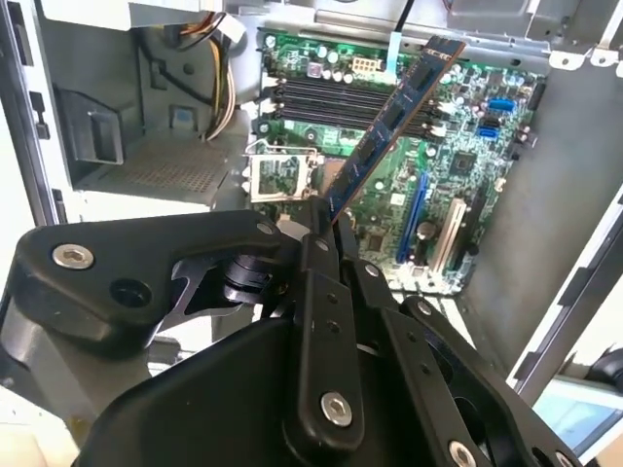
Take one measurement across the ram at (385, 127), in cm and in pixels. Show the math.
Real size ~ 7.0 cm
Edges: (330, 205), (449, 40)
Size in the image = sqrt((449 - 330)**2 + (205 - 40)**2) = 203 px
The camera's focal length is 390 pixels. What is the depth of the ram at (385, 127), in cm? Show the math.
Depth = focal length * real size / size in the image = 390 * 7.0 / 203 = 13.4 cm
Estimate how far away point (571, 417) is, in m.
0.52
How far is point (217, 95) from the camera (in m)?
0.34
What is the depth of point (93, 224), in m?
0.08
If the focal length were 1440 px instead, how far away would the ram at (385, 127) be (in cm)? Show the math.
Depth = focal length * real size / size in the image = 1440 * 7.0 / 203 = 49.7 cm
